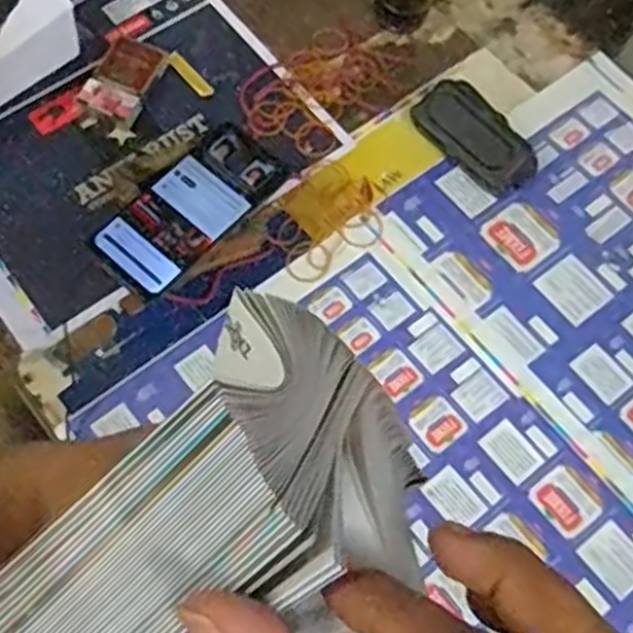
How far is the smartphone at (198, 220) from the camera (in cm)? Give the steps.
Edges: (115, 273), (258, 143)
Actual size across the line of sight: about 15.0 cm
Size in pixels = sqrt((258 - 115)^2 + (273 - 143)^2) = 193 px
Focal length: about 820 px
Distance = focal length * actual size / size in pixels = 820 * 15.0 / 193 = 63.7 cm
